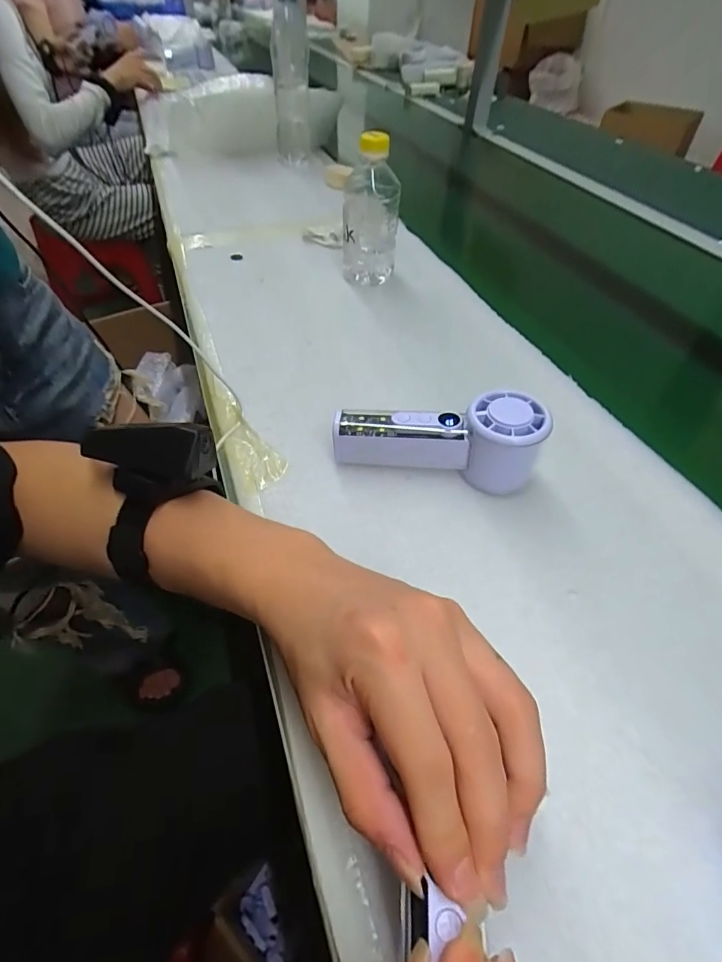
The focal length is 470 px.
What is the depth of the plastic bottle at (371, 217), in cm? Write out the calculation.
Opposite edges: (376, 131), (363, 285)
True span ≈ 17.8 cm
Span in the image = √((376 − 363)² + (285 − 131)²) = 155 px
Depth = focal length × true span ÷ span in the image = 470 × 17.8 ÷ 155 = 54.0 cm
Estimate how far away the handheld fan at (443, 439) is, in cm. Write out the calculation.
Opposite edges: (333, 436), (548, 436)
True span ≈ 16.1 cm
Span in the image = 548 − 333 = 215 px
Depth = focal length × true span ÷ span in the image = 470 × 16.1 ÷ 215 = 35.2 cm
